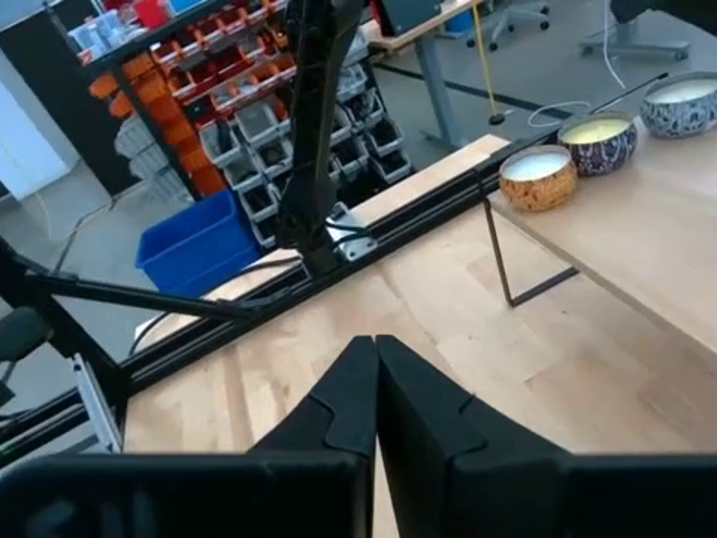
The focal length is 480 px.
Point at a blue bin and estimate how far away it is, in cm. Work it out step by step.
Position in the image: (197, 247)
Endpoints: (149, 275), (242, 225)
Apparent span = sqrt((242 - 149)^2 + (275 - 225)^2) = 106 px
Physical span: about 48.4 cm
Distance from the camera = focal length * physical span / apparent span = 480 * 48.4 / 106 = 219.2 cm
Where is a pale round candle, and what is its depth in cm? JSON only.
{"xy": [686, 90], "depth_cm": 41.1}
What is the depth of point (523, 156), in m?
0.438
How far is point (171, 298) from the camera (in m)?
0.675
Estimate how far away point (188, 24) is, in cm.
198.2
